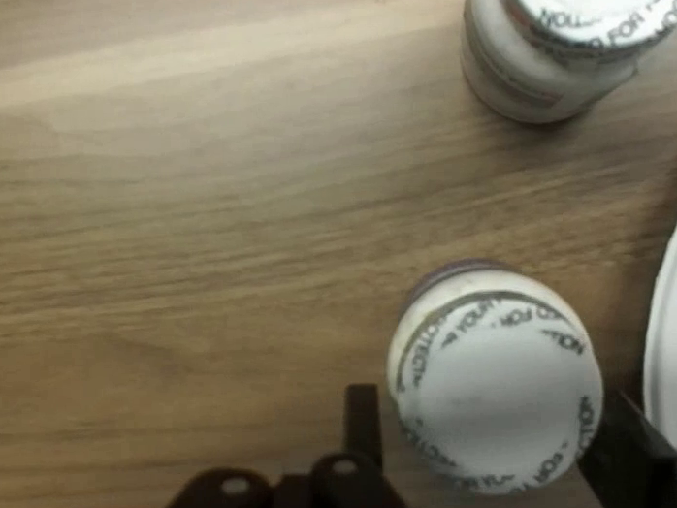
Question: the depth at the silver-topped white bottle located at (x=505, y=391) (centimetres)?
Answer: 14.2 centimetres

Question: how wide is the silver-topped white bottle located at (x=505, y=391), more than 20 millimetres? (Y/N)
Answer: Y

